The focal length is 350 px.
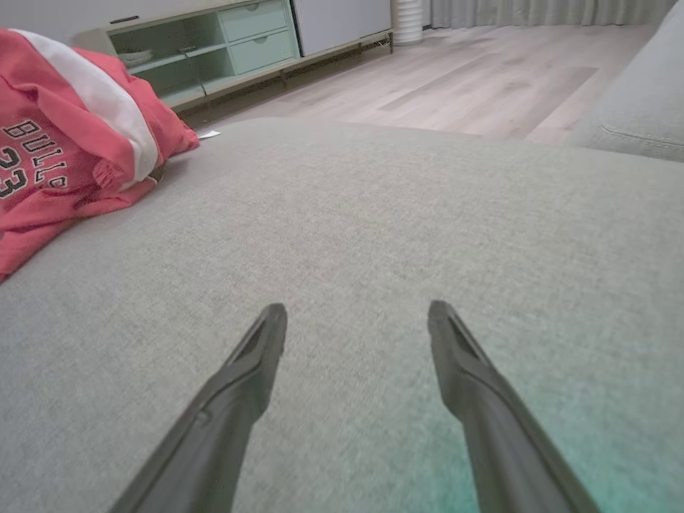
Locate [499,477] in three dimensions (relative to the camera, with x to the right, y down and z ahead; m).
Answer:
(0.028, 0.039, 0.058)

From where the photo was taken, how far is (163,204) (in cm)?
28.2

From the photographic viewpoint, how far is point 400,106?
1685 millimetres

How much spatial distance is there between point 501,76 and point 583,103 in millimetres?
602

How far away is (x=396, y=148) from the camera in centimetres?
30.0

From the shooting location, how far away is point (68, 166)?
278mm

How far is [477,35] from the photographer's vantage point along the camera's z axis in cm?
296.0

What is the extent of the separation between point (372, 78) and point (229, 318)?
7.678 ft

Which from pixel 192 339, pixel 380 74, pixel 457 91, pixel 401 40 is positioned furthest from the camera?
pixel 401 40

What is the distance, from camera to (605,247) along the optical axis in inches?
5.94

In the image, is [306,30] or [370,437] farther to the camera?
[306,30]

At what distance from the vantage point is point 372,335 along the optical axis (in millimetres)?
135

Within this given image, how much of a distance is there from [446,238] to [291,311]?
0.276 ft

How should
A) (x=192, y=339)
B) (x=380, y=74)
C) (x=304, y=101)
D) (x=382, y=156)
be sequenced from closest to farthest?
(x=192, y=339) → (x=382, y=156) → (x=304, y=101) → (x=380, y=74)

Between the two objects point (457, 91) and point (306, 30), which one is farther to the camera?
point (306, 30)

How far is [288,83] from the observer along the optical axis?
2.456m

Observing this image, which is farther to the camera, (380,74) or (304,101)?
(380,74)

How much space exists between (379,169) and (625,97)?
0.380m

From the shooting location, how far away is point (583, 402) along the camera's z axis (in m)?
0.099

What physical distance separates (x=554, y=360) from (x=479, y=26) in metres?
4.005

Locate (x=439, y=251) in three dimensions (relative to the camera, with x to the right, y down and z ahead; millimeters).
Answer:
(47, -2, 168)

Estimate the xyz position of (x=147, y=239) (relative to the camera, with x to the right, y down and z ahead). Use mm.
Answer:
(-130, -11, 239)

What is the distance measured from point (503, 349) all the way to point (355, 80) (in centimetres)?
240.2
